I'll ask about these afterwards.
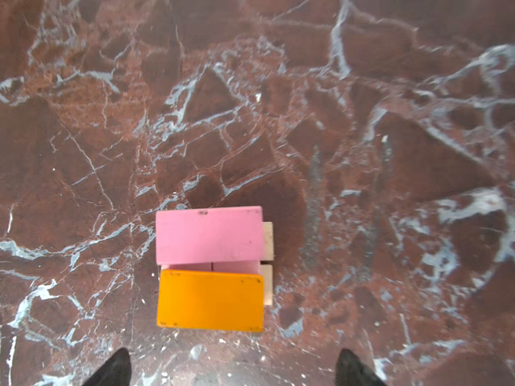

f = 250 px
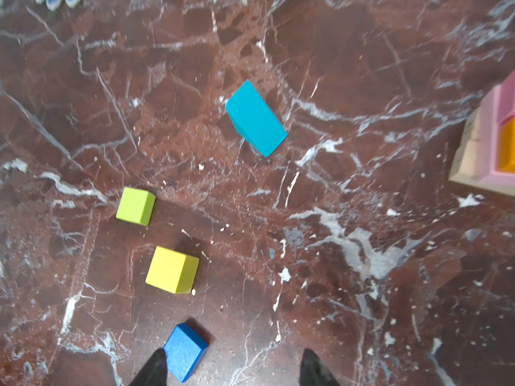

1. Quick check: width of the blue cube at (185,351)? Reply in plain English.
Maybe 0.032 m.
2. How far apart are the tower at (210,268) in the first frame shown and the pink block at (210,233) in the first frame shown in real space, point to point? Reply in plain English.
0.024 m or so.
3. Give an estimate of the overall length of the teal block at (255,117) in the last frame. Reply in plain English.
It measures roughly 0.059 m.
